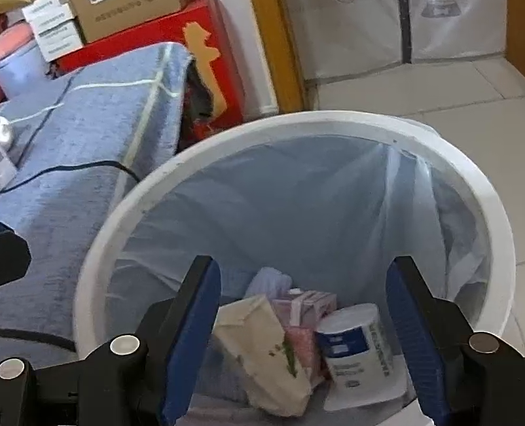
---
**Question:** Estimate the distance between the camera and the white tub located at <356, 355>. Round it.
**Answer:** approx. 0.26 m

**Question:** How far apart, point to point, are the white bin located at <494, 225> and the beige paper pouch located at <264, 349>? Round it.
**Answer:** approx. 0.18 m

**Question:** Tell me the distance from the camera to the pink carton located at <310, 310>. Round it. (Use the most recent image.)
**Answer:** approx. 0.29 m

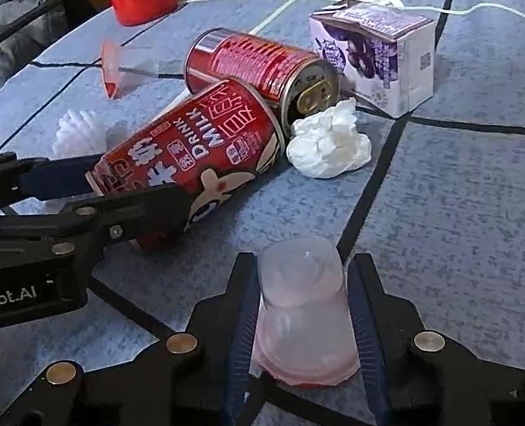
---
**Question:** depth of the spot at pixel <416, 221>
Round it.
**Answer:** approx. 0.17 m

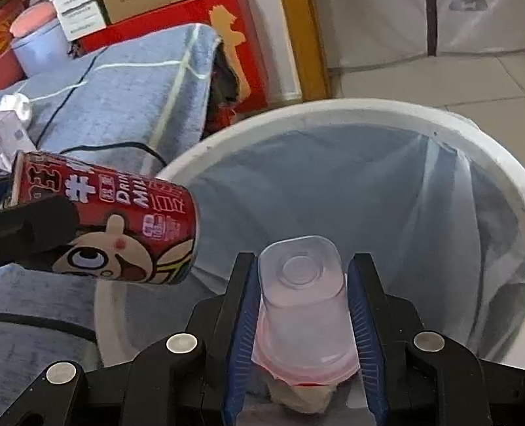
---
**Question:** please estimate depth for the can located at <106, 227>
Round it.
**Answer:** approx. 0.16 m

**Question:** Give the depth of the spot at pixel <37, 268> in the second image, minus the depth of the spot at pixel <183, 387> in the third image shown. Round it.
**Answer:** 0.02 m

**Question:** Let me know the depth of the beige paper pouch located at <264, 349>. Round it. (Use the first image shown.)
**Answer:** approx. 0.28 m

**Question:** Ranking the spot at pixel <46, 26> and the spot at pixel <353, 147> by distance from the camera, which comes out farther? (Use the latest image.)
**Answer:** the spot at pixel <46, 26>

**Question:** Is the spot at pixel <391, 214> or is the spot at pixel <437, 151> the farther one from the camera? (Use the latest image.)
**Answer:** the spot at pixel <391, 214>

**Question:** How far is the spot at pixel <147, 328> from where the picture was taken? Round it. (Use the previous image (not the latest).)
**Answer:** approx. 0.16 m

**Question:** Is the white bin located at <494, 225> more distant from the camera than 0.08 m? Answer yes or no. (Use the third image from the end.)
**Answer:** yes

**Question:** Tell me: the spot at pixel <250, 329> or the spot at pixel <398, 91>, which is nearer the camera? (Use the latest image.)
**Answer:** the spot at pixel <250, 329>

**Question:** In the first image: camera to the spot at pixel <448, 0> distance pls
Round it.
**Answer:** approx. 1.11 m

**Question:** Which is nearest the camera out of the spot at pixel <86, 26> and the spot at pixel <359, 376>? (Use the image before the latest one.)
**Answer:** the spot at pixel <359, 376>

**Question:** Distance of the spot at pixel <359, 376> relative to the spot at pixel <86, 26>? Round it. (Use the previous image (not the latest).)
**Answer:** approx. 0.55 m

